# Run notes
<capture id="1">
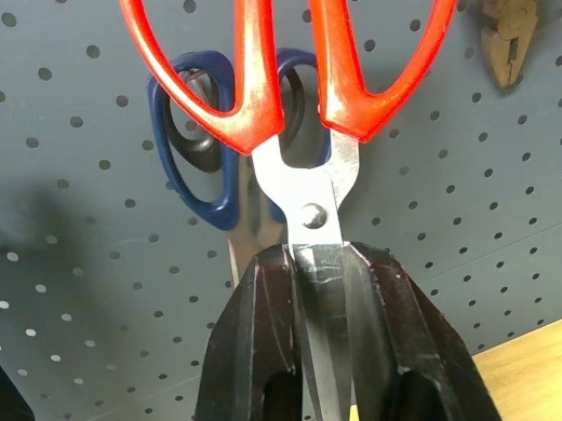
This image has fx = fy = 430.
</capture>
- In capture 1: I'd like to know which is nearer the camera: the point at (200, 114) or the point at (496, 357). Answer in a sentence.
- The point at (200, 114) is closer to the camera.
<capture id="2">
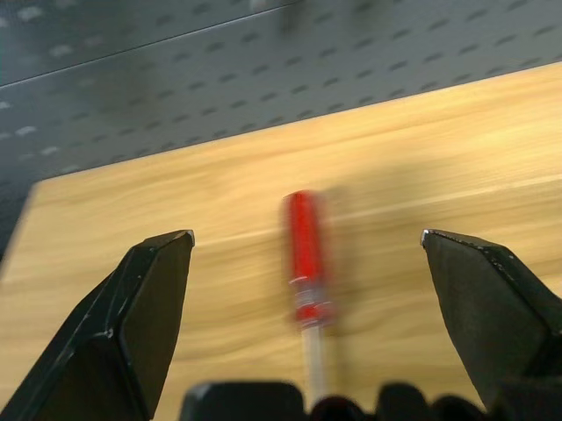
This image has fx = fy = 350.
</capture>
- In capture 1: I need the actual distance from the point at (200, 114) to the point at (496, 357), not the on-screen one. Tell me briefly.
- Close to 308 millimeters.
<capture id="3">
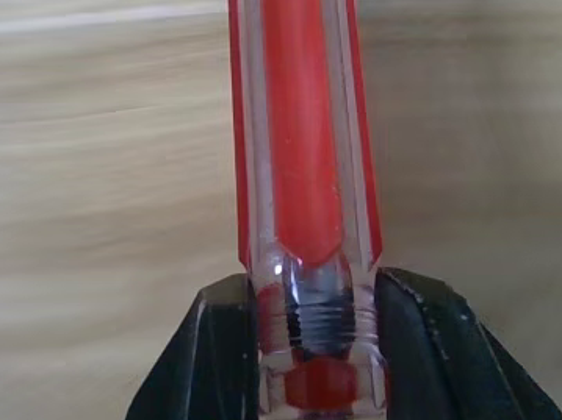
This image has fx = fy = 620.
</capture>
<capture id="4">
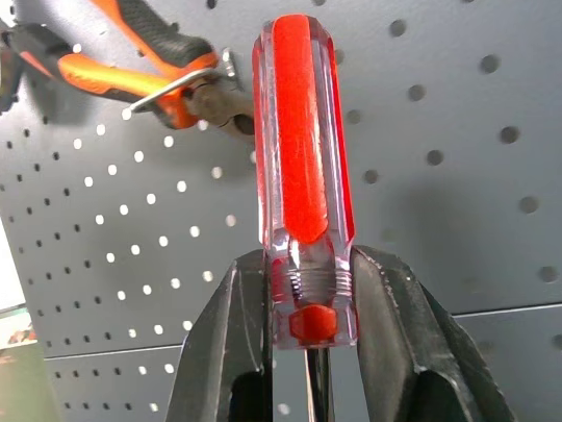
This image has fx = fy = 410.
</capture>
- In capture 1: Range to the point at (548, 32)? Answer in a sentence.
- Its depth is about 213 millimeters.
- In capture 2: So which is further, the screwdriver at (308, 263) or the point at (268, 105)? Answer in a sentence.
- The more distant is the point at (268, 105).
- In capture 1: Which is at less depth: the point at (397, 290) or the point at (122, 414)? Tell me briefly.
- Closer: the point at (397, 290)
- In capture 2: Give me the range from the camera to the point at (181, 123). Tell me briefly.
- About 287 millimeters.
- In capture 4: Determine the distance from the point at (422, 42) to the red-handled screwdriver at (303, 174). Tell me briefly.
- Estimated: 90 millimeters.
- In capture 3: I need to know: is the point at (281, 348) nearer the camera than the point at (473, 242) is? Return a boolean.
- true
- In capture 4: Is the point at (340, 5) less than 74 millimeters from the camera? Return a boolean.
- false
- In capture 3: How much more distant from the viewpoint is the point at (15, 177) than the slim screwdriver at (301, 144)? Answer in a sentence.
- That's about 52 millimeters.
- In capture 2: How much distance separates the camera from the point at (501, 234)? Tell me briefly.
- Estimated at 198 millimeters.
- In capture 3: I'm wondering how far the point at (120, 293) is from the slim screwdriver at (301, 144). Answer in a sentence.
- The distance is about 60 millimeters.
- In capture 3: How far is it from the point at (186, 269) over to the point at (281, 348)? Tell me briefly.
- Around 46 millimeters, point to point.
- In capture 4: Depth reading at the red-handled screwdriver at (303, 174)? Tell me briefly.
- Approximately 97 millimeters.
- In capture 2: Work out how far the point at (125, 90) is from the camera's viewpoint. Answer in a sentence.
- It's about 258 millimeters away.
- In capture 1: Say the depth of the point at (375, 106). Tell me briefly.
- Roughly 98 millimeters from the viewpoint.
